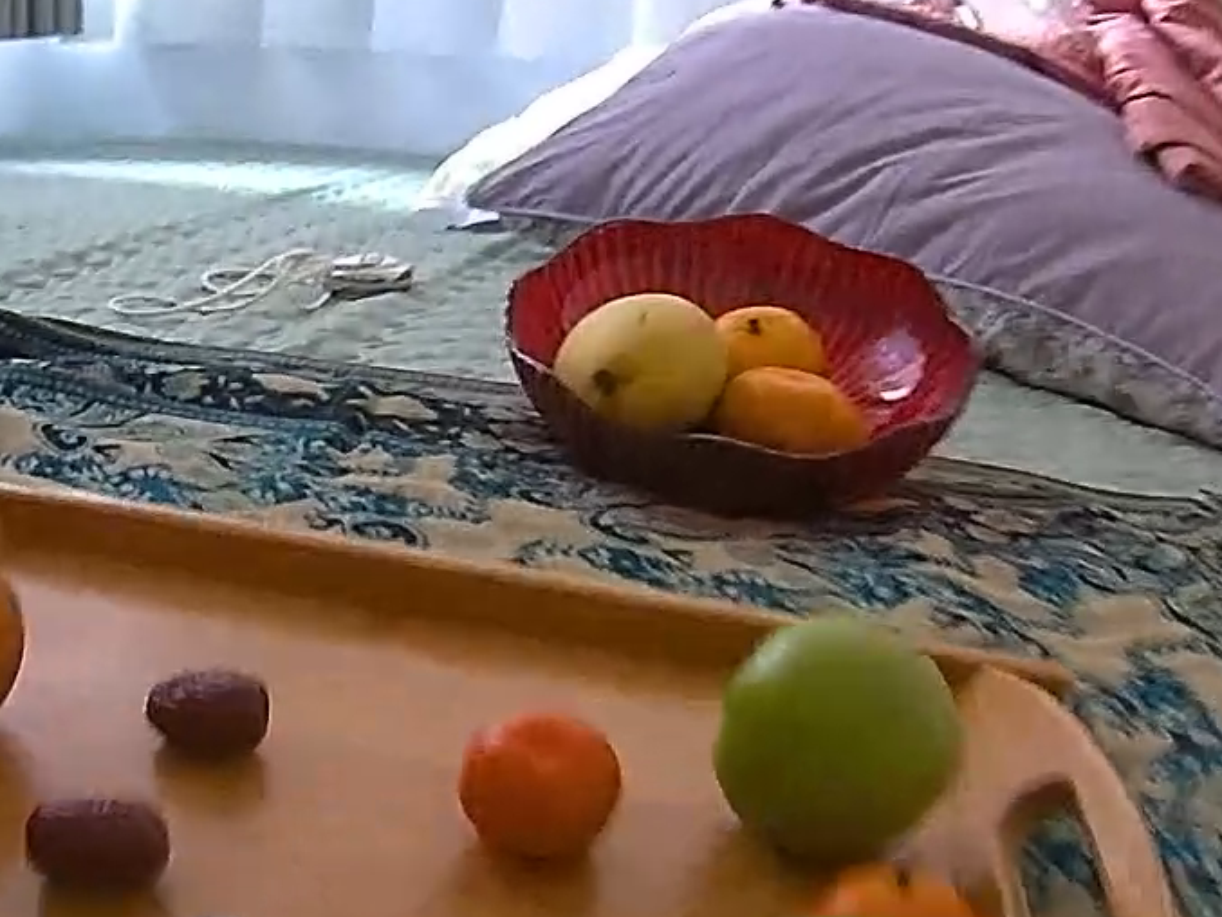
Operator: Which is true of the red bowl @ [881, 322] compared with the big green fruit @ [833, 721]: it is farther from the camera, or it is closer to the camera?
Robot: Farther
Operator: Assess: is the big green fruit @ [833, 721] narrow enough for a finger spread of 30 mm?
Robot: No
Operator: Up or down: where is the big green fruit @ [833, 721] in the image relative to the red bowl @ [881, 322]?
Robot: Down
